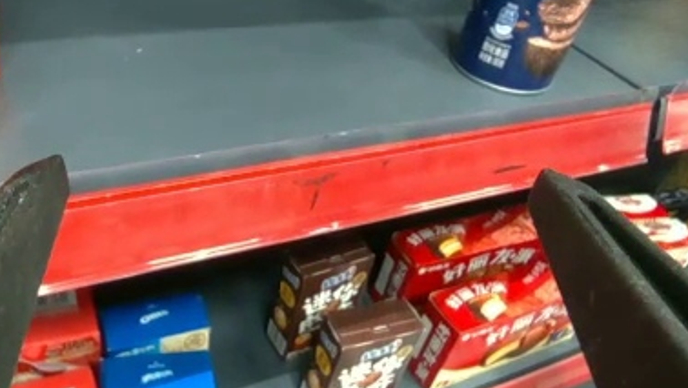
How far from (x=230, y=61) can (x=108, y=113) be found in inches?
3.66

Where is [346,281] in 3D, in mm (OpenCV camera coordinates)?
(3, 96, 653)

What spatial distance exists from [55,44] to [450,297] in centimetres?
50.3

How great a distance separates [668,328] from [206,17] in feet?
1.179

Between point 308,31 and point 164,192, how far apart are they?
0.188 meters

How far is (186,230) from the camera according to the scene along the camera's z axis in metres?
0.279

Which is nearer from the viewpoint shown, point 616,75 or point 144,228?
point 144,228

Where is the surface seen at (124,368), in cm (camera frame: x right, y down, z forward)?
(-18.9, 15.2, 48.9)

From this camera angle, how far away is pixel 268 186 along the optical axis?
0.971 feet

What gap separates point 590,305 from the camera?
0.112 meters

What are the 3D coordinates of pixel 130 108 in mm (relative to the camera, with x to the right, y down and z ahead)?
(-110, -45, 296)

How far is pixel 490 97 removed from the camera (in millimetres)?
394

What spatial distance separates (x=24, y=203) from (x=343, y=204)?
0.233 metres

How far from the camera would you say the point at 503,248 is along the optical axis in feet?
2.532

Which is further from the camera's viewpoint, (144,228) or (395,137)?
(395,137)

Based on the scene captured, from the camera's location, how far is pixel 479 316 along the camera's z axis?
0.677 meters

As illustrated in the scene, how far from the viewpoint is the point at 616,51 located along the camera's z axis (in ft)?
1.628

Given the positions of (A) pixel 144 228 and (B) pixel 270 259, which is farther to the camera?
(B) pixel 270 259

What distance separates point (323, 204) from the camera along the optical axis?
0.320 metres

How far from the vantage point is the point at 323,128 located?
32.1cm

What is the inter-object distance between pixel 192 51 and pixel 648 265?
303 mm

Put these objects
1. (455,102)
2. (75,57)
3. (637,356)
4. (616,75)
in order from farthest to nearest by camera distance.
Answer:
(616,75) > (455,102) > (75,57) > (637,356)

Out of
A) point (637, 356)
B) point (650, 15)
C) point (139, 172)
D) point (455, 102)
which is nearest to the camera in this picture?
point (637, 356)
